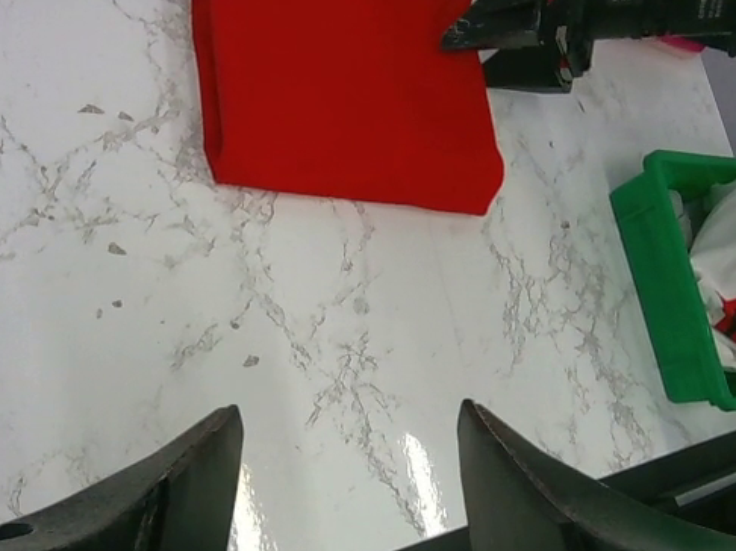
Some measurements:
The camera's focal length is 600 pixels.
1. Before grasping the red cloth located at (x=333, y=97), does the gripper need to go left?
Yep
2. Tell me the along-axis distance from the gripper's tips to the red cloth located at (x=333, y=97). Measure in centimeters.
Around 33.3 cm
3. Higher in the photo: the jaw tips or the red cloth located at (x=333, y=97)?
The red cloth located at (x=333, y=97)
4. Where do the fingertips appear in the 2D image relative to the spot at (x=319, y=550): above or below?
Above
